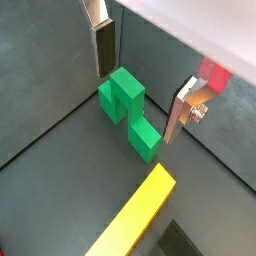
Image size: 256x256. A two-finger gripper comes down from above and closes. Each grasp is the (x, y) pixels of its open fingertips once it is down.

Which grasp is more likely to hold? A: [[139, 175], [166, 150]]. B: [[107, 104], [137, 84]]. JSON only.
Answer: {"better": "B", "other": "off_balance"}

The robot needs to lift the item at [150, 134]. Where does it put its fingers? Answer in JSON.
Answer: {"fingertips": [[122, 119], [148, 98]]}

